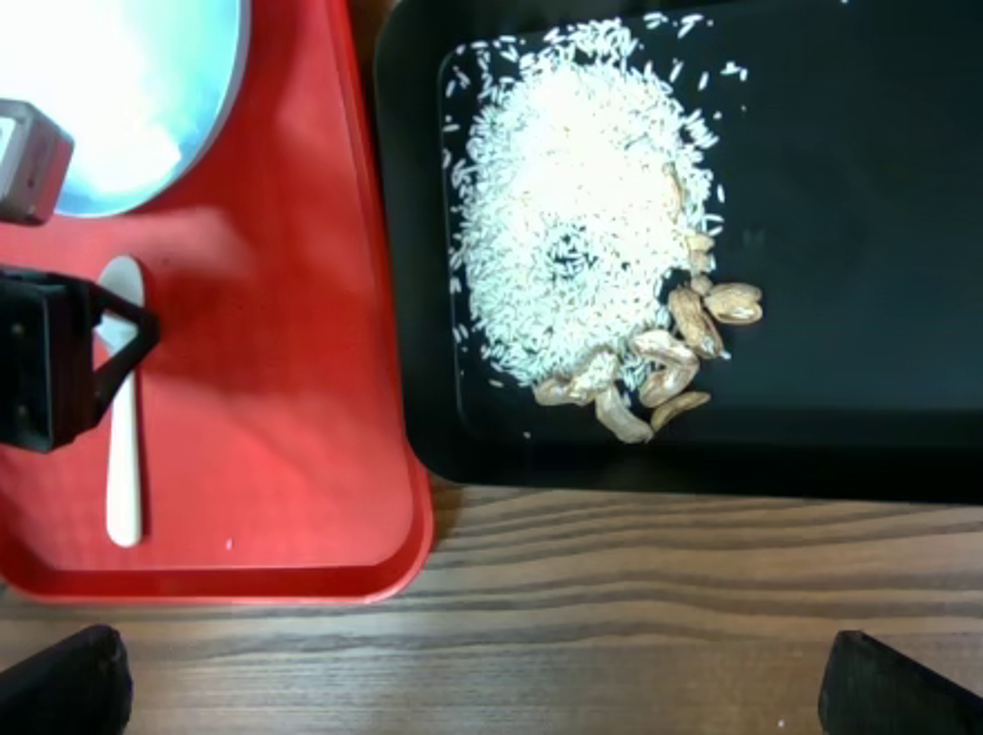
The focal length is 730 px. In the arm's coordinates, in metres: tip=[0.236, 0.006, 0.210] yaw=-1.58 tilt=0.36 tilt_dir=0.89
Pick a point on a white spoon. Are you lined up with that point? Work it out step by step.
White spoon: at (117, 520)
Where the gripper would land: (624, 381)
Offset right in the picture ≈ -0.272 m
Offset up in the picture ≈ -0.096 m
Picture right, in the arm's axes = (cos(yaw), sin(yaw)) = (cos(-1.58), sin(-1.58)) = (-0.009, -1.000)
Picture up, in the arm's axes = (-sin(yaw), cos(yaw)) = (1.000, -0.009)
Move = offset right * picture right + offset up * picture up = -0.272 * (-0.009, -1.000) + (-0.096) * (1.000, -0.009) = (-0.094, 0.273) m
New position = tip + move = (0.236, 0.006) + (-0.094, 0.273) = (0.142, 0.279) m
Length of the move = sqrt((-0.094)^2 + 0.273^2) = 0.289 m
Lined up (within 0.02 m)? 0.289 >= 0.02, so no
